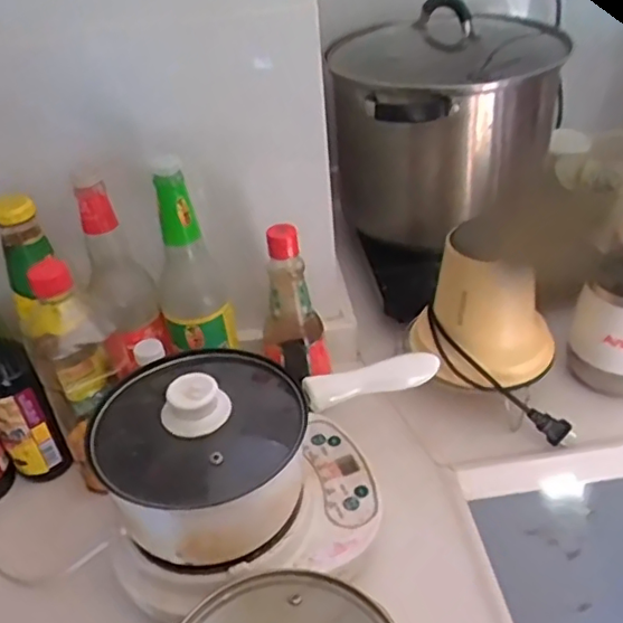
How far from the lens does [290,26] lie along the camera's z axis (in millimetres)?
616

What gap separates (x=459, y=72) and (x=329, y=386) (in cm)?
71.1

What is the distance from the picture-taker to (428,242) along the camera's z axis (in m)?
0.87

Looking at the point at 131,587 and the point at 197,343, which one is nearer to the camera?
the point at 131,587

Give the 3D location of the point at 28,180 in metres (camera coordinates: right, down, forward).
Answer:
(-0.279, -0.129, 0.646)

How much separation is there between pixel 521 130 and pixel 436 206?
0.13m

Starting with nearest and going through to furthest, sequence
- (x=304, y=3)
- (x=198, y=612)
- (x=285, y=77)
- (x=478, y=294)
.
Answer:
(x=198, y=612)
(x=304, y=3)
(x=285, y=77)
(x=478, y=294)

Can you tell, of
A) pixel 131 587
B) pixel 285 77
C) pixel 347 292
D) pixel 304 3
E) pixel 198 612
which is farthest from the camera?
pixel 347 292

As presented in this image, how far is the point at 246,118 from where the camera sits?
717mm

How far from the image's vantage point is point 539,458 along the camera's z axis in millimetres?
652

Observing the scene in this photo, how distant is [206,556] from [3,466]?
288 millimetres

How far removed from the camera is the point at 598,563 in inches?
35.05

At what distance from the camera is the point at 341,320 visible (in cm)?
78.7

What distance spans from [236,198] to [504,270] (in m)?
0.29

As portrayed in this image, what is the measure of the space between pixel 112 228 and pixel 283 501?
293 millimetres

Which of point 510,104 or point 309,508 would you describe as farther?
point 510,104

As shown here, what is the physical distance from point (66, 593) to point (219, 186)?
40.8 cm

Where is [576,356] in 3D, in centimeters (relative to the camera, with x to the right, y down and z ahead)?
(28.5, 4.8, 71.4)

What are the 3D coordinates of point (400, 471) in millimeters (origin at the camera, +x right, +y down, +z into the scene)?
(86, 153, 633)

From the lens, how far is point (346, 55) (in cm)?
81.7

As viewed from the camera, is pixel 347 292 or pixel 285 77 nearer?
pixel 285 77

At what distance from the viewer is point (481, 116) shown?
2.647ft

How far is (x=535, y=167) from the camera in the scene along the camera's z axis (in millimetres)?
883
